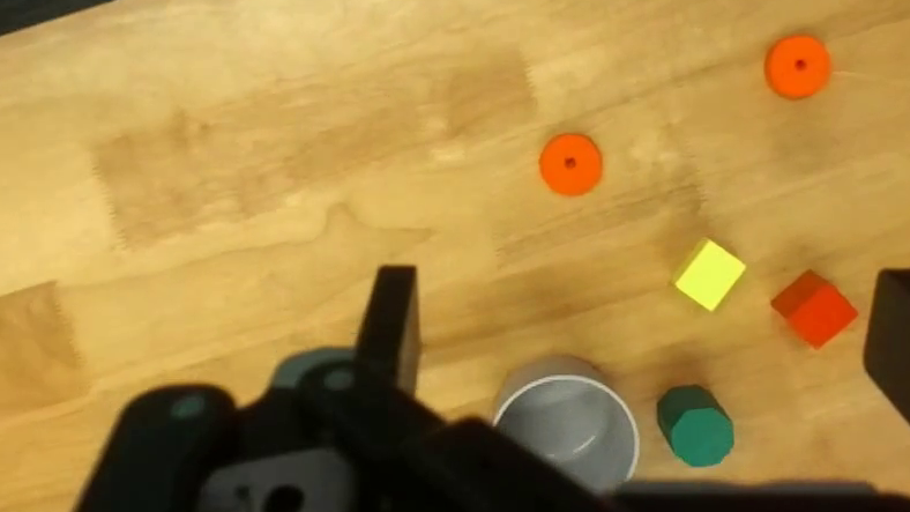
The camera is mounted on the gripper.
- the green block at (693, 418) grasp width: 3.7 centimetres
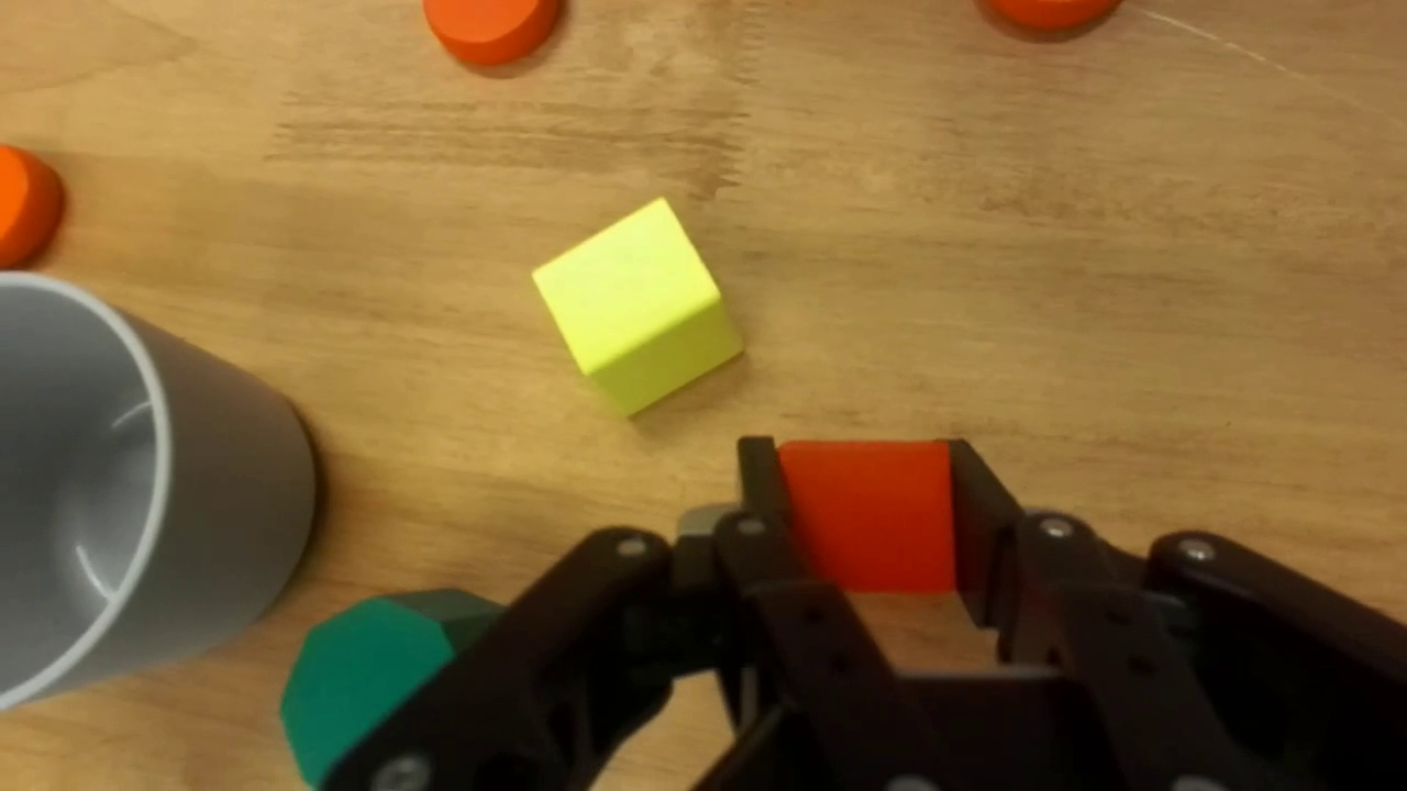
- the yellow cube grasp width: 3.4 centimetres
